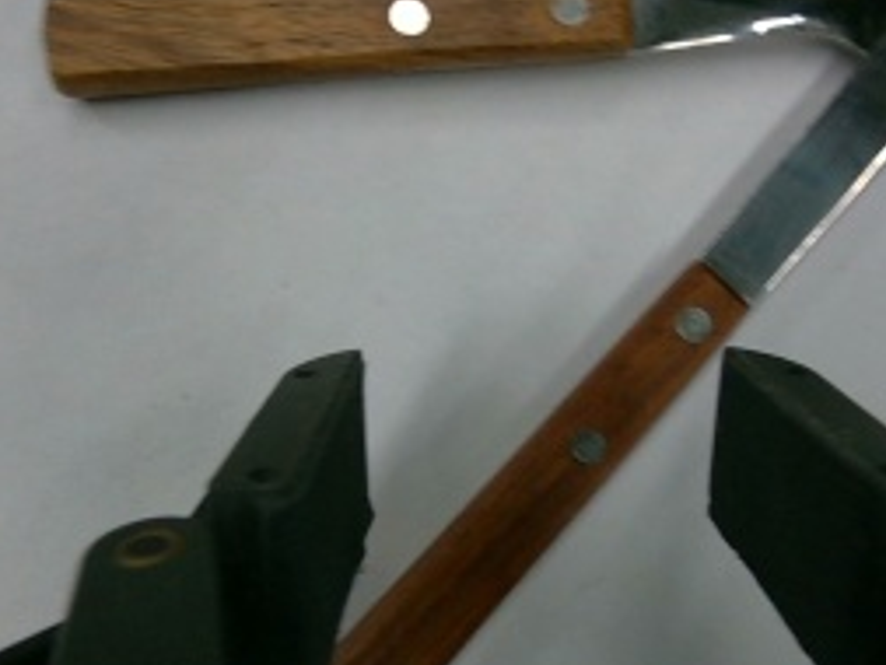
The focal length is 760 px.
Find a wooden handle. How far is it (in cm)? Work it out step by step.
Position in the image: (400, 645)
Edges: (501, 474), (562, 527)
Size in pixels = sqrt((562 - 501)^2 + (527 - 474)^2) = 81 px
Actual size: about 1.4 cm
Distance = focal length * actual size / size in pixels = 760 * 1.4 / 81 = 13.1 cm
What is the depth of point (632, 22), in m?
0.129
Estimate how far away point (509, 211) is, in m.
0.138
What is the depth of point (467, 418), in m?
0.137
